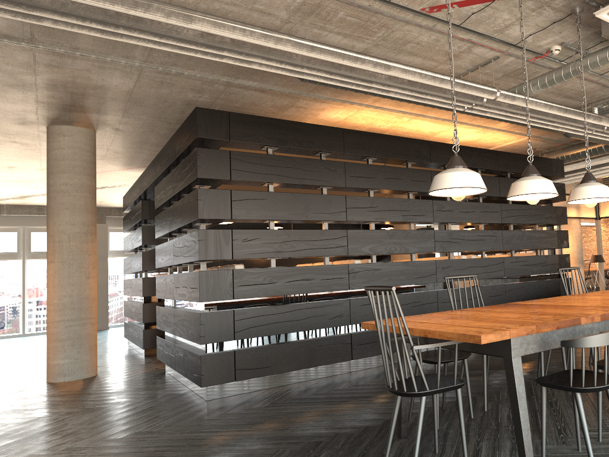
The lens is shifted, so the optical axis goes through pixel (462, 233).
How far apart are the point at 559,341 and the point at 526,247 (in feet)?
15.6

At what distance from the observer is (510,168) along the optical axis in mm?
7327

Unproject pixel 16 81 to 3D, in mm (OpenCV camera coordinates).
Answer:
(-4246, -1450, 4714)

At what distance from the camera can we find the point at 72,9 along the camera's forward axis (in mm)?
2854

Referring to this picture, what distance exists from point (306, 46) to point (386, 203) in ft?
8.44

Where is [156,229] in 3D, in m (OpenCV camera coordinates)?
(-3.92, -0.05, 6.37)

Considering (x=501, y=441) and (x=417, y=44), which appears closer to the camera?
(x=501, y=441)

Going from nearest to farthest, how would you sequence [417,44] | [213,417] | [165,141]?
[213,417]
[417,44]
[165,141]

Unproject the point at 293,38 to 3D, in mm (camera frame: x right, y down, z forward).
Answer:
(-1186, -1372, 3482)

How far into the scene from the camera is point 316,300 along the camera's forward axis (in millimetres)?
5318

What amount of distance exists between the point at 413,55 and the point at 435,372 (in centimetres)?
291

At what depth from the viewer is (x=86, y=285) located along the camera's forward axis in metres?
6.11

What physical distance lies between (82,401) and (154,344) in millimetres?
2736

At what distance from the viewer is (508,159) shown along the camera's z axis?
288 inches

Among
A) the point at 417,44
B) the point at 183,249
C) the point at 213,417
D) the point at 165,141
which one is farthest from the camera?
the point at 165,141

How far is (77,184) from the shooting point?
6.11m

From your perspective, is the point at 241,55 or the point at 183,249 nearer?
the point at 241,55

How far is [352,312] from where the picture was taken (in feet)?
18.1

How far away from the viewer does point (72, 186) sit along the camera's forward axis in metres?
6.07

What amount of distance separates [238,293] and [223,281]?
179 millimetres

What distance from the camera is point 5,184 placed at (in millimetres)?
9242

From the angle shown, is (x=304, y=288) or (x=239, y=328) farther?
(x=304, y=288)

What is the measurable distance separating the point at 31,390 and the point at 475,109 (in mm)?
5795
